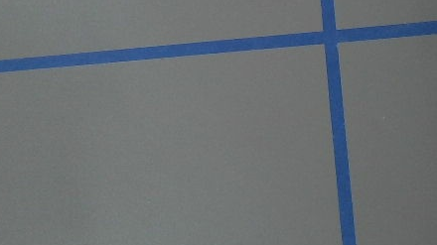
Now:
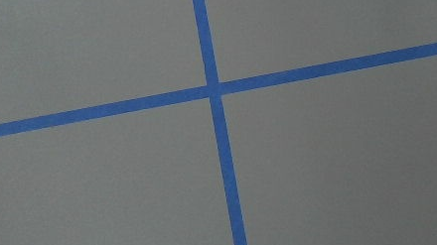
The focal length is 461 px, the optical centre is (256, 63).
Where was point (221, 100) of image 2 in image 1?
[337, 48]
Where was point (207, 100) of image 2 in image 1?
[321, 46]
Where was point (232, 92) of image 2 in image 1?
[349, 41]
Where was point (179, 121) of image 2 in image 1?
[291, 65]
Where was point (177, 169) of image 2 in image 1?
[285, 113]
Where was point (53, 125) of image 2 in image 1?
[163, 57]
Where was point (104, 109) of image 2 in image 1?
[215, 46]
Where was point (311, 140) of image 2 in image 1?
[430, 99]
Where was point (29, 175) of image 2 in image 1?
[137, 103]
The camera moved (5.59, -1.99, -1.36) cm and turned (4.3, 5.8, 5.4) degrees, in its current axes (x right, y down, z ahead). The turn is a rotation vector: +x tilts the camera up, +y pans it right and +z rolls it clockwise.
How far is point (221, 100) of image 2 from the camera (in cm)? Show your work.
In image 1: (337, 48)
Lens distortion: small
Without the rotation = (337, 48) rotated by (-4.3, -5.8, -5.4) degrees = (289, 77)
Parallax in x = 289 - 221 = 68 px
Pixels from centre = 289 - 256 = 33 px
Depth = (focal length · move right - pixels from centre · move ahead) / parallax = (461 · 5.59 - 33 · (-1.36)) / 68 = (2576.99 - (-44.88)) / 68 = 2621.87 / 68 = 38.6 cm
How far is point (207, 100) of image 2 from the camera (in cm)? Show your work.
In image 1: (321, 46)
Lens distortion: small
Without the rotation = (321, 46) rotated by (-4.3, -5.8, -5.4) degrees = (274, 77)
Parallax in x = 274 - 207 = 67 px
Pixels from centre = 274 - 256 = 18 px
Depth = (focal length · move right - pixels from centre · move ahead) / parallax = (461 · 5.59 - 18 · (-1.36)) / 67 = (2576.99 - (-24.48)) / 67 = 2601.47 / 67 = 38.8 cm
